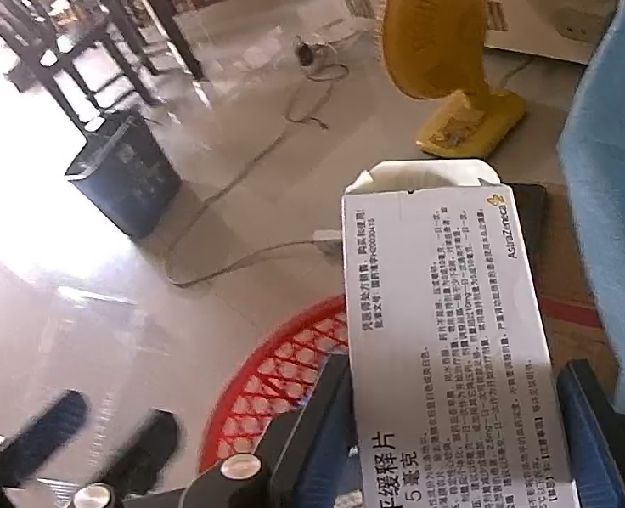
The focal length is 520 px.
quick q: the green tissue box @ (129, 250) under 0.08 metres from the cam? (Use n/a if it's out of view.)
n/a
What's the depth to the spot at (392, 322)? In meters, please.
About 0.122 metres
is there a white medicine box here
Yes
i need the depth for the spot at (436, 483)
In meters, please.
About 0.101 metres
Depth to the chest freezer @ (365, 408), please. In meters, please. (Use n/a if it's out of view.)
n/a
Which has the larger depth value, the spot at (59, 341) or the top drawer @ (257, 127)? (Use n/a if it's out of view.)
n/a
